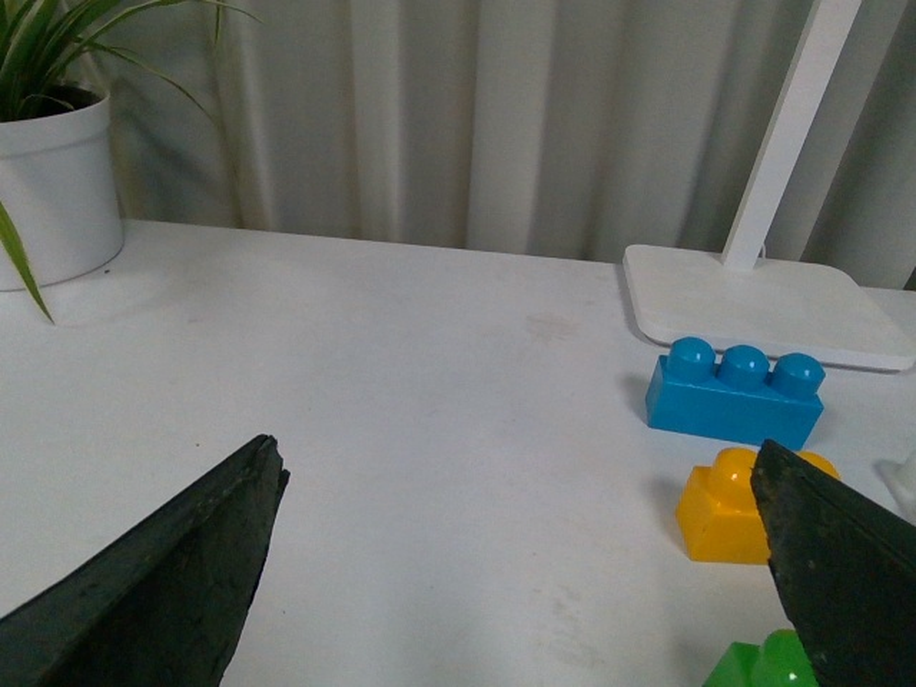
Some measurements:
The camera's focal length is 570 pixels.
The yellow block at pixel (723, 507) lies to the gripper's right.
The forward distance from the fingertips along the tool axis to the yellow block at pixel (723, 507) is 0.123 m.
